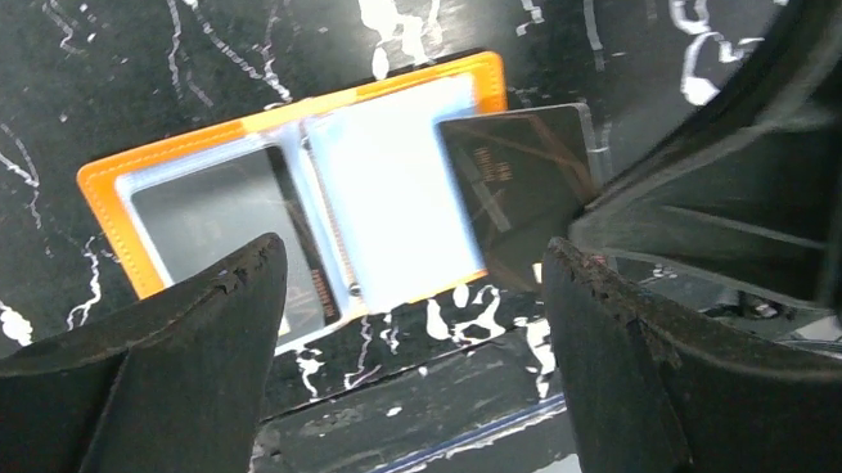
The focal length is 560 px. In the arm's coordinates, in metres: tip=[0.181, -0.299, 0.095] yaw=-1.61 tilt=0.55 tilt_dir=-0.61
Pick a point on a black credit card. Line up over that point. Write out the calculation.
Black credit card: pixel (519, 151)
Spot straight below the gripper: (353, 151)
Offset right in the image: about 0.055 m
Offset up in the image: about 0.005 m
Image right, in the arm's axes = (cos(yaw), sin(yaw)) = (cos(-1.61), sin(-1.61)) = (-0.039, -0.999)
Image up, in the arm's axes = (-sin(yaw), cos(yaw)) = (0.999, -0.039)
Move = offset right * image right + offset up * image up = 0.055 * (-0.039, -0.999) + 0.005 * (0.999, -0.039) = (0.003, -0.055) m
Target = tip + move = (0.181, -0.299) + (0.003, -0.055) = (0.184, -0.354) m
Length of the move = sqrt(0.003^2 + (-0.055)^2) = 0.055 m
Lined up already (within 0.02 m)? 0.055 >= 0.02, so no
